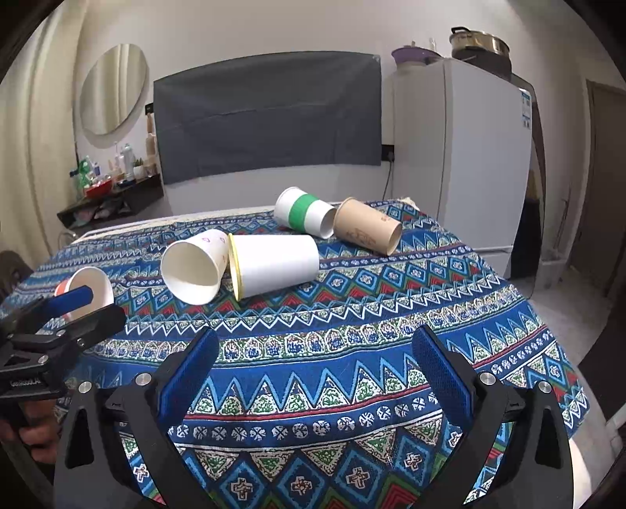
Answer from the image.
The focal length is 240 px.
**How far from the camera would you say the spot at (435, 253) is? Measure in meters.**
0.339m.

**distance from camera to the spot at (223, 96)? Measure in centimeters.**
Looks like 90.4cm.

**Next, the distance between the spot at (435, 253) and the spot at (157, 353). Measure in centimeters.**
38.6cm

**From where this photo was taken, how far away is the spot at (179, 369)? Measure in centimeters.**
About 7.3cm from the camera.

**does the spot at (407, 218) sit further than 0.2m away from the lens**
Yes

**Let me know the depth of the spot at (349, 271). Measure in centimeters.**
Approximately 30.3cm.

